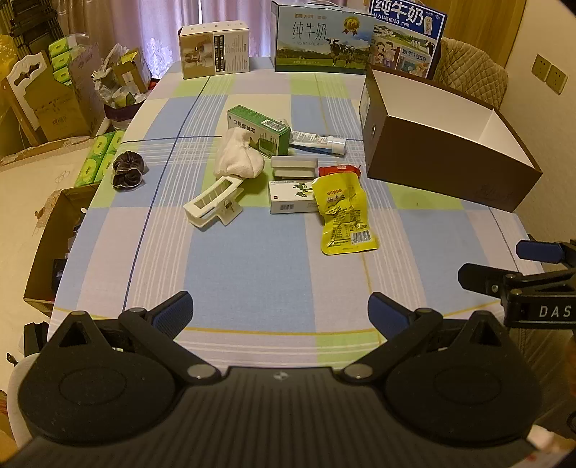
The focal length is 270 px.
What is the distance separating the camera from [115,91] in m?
0.927

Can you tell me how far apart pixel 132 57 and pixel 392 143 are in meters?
1.129

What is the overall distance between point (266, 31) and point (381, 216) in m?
1.530

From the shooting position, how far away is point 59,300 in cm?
26.1

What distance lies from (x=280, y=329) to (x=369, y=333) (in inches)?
3.92

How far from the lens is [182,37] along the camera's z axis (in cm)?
51.6

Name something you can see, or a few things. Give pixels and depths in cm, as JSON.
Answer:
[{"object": "pale blue milk carton", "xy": [322, 37], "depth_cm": 58.5}]

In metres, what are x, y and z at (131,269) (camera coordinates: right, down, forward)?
(-0.190, 0.050, 0.302)

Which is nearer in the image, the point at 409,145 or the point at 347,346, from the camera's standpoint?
the point at 347,346

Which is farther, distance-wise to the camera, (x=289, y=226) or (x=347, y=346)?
(x=289, y=226)

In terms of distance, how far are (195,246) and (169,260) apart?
3.7 cm

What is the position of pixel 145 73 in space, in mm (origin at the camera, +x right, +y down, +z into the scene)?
(-631, -729, 981)

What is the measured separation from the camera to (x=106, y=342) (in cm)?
6.3

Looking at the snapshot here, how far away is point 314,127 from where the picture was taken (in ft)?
1.644

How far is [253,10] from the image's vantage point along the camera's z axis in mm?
1185

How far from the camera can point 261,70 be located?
0.662 m

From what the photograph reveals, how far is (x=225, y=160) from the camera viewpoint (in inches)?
14.11

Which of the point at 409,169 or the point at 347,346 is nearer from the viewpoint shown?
the point at 347,346
